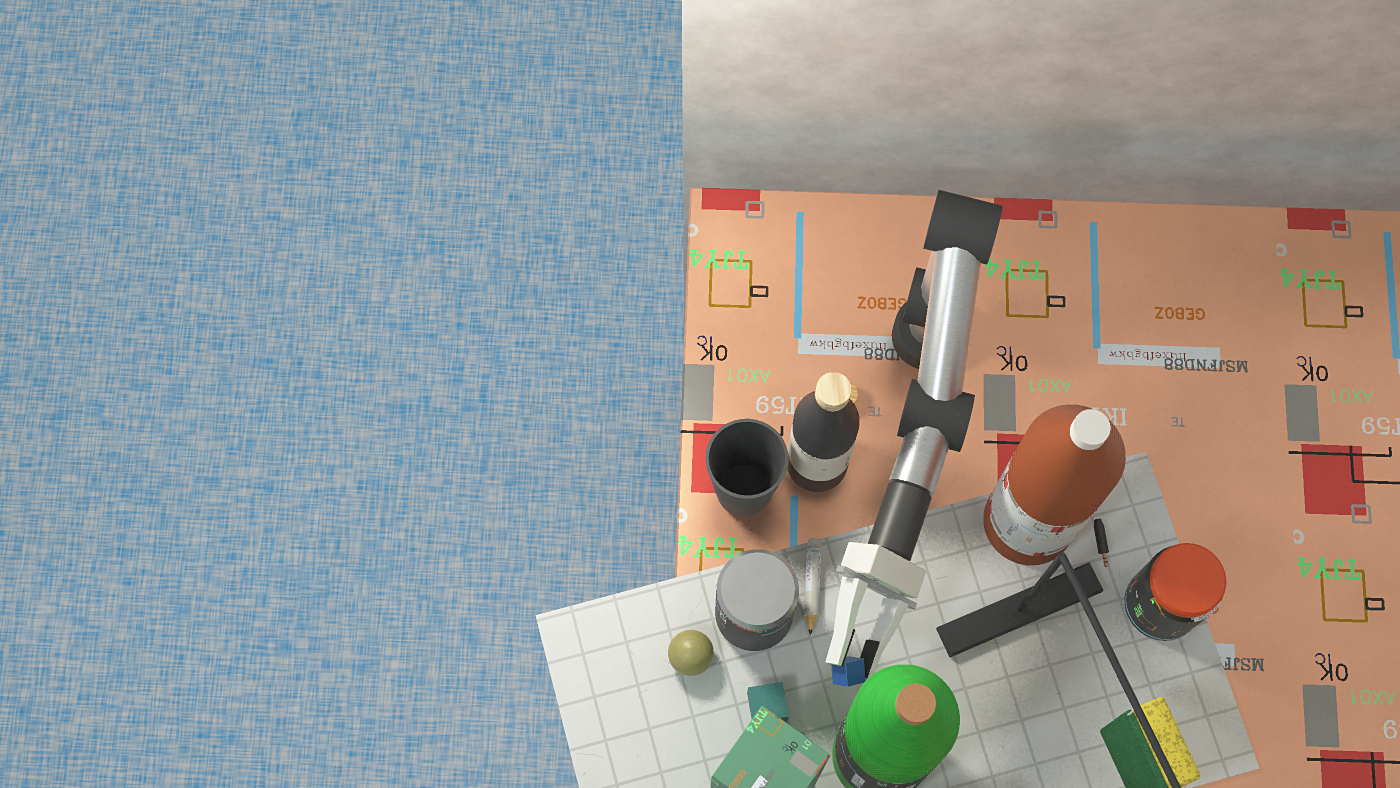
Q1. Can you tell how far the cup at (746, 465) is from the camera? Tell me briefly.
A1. The camera depth at the cup at (746, 465) is 191 centimetres.

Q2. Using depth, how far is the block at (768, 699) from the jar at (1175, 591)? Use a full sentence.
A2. Between the block at (768, 699) and the jar at (1175, 591), the distance is 38 centimetres.

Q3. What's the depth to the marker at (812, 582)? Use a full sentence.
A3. The marker at (812, 582) appears at a camera distance of 186 centimetres.

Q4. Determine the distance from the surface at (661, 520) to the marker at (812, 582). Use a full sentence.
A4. Between the surface at (661, 520) and the marker at (812, 582), the distance is 91 centimetres.

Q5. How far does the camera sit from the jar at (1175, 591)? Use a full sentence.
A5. Looking through the camera, the jar at (1175, 591) is about 176 centimetres away.

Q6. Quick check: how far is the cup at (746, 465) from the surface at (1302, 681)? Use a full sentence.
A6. Measured point to point, the cup at (746, 465) and the surface at (1302, 681) are 56 centimetres apart.

